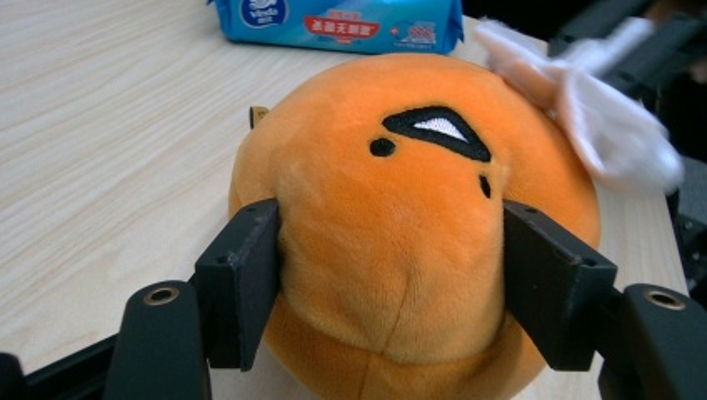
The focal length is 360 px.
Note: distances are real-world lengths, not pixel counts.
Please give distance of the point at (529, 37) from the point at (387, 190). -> About 42.9cm
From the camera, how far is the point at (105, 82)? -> About 23.9cm
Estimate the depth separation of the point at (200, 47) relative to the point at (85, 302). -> About 14.4cm
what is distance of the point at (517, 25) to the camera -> About 45.0cm
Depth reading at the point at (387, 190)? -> About 7.5cm
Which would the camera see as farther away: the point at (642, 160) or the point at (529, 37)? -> The point at (529, 37)
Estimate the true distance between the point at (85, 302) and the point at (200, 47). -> About 21.8cm
